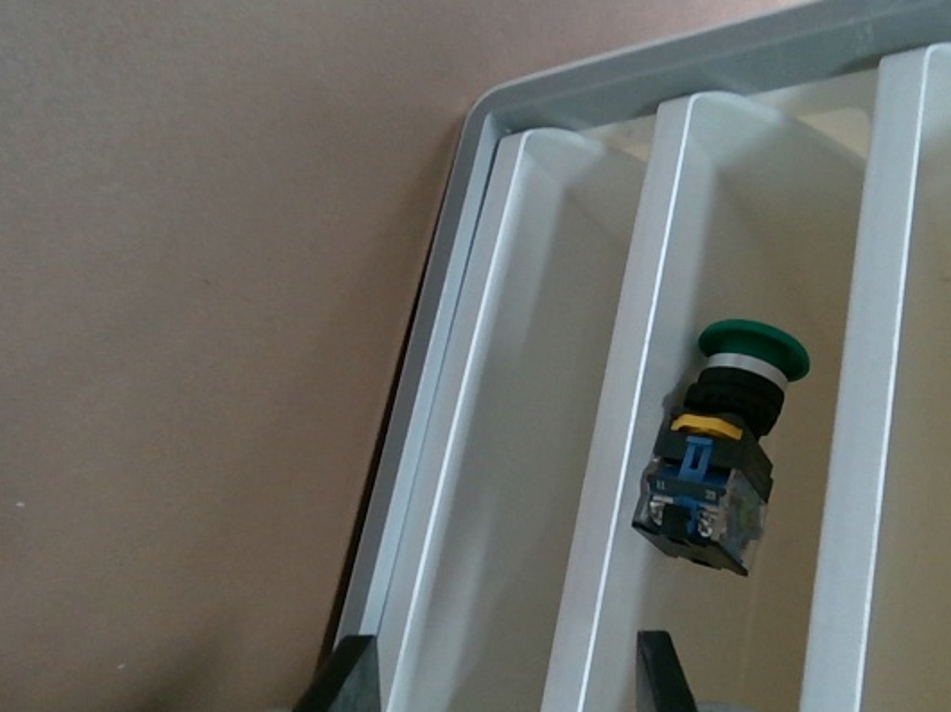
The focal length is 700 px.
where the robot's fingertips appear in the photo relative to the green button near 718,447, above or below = below
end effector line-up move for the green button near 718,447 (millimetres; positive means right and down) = [61, -45]
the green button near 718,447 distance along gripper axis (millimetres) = 52
